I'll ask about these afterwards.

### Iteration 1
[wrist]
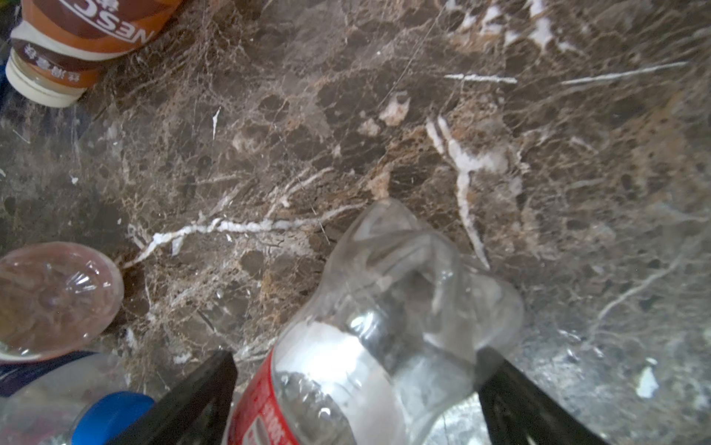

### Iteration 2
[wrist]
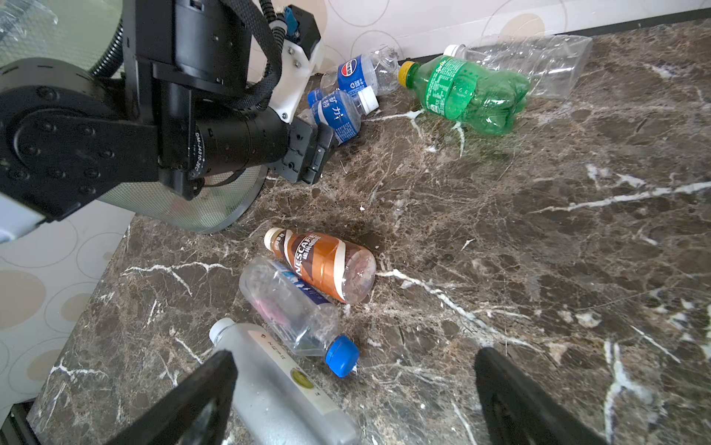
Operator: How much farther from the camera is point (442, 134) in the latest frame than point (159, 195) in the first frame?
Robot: 6.5 inches
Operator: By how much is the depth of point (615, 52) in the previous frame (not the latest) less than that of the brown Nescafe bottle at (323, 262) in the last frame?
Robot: 6.1 inches
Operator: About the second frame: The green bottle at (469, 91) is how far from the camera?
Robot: 10.8 inches
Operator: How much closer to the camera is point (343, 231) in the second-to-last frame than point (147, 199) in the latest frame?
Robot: 8.0 inches
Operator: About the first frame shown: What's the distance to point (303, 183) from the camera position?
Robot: 5.4 inches
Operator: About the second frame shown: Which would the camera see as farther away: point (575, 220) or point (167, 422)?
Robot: Point (575, 220)
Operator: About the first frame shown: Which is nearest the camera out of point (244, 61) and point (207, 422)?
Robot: Point (207, 422)
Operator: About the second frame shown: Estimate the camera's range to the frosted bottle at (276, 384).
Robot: 9.6 inches
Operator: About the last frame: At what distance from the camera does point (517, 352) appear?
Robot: 8.6 inches
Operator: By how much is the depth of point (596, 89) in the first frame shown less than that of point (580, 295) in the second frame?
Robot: 4.5 inches
